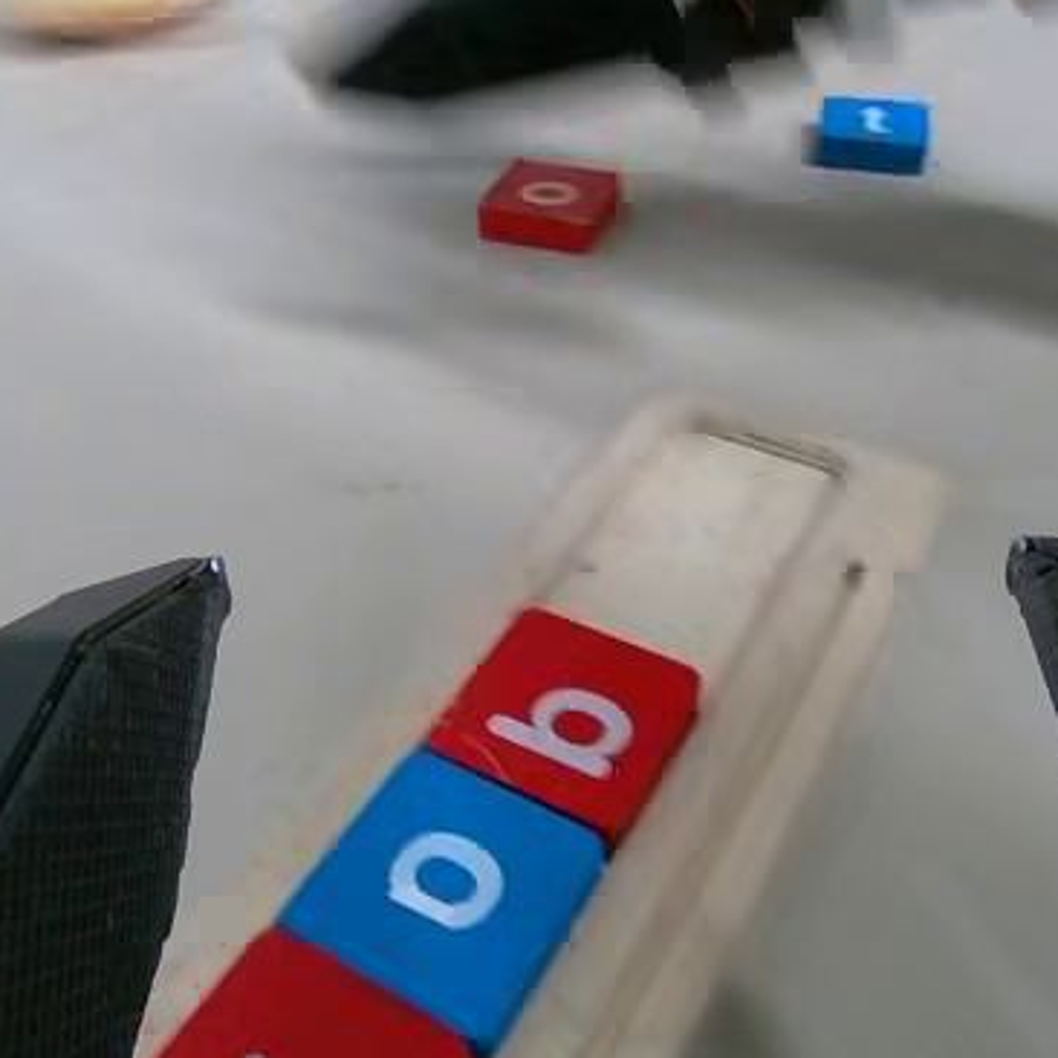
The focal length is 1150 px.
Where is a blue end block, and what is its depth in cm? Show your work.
Position in the image: (449, 894)
Endpoints: (354, 823), (550, 956)
Span in pixels = sqrt((550 - 354)^2 + (956 - 823)^2) = 237 px
Real span ≈ 3.1 cm
Depth = focal length * real span / span in pixels = 1150 * 3.1 / 237 = 15.0 cm
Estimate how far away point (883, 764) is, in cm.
17.2
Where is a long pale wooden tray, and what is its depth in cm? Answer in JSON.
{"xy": [718, 542], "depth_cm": 20.2}
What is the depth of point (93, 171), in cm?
32.9
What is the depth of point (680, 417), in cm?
22.9
